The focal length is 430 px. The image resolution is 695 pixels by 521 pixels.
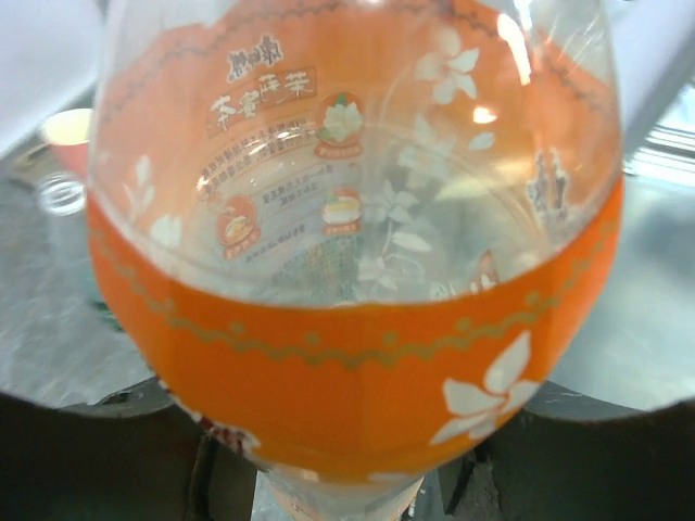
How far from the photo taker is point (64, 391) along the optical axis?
1.458 feet

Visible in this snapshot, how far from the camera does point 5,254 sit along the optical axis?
1.797ft

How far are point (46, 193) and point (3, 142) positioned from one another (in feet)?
1.691

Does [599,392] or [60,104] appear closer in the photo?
[599,392]

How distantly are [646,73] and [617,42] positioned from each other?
0.077m

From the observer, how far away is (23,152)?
2.235ft

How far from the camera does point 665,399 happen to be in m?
0.493

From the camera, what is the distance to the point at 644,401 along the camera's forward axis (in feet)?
1.605

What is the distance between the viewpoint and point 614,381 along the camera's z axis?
50.3 centimetres

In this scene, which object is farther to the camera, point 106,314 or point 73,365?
point 73,365

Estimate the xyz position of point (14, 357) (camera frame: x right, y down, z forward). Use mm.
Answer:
(-374, 105, 464)

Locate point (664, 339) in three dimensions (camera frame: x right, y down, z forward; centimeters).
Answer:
(40.2, 10.0, 54.4)

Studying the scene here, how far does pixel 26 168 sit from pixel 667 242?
1.001 metres

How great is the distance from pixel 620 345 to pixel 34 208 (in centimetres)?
81.7

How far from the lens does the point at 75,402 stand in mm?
439

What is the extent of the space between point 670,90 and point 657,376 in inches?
18.07

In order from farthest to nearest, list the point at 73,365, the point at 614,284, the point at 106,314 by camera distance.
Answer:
the point at 614,284, the point at 73,365, the point at 106,314

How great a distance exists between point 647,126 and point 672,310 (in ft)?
1.103

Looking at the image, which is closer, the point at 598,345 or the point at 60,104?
the point at 598,345

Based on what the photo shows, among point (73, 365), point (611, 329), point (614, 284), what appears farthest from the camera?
point (614, 284)

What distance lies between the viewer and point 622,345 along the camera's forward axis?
0.534m

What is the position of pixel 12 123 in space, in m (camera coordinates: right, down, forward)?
(-0.570, -0.233, 0.704)

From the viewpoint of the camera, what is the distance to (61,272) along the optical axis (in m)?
0.537
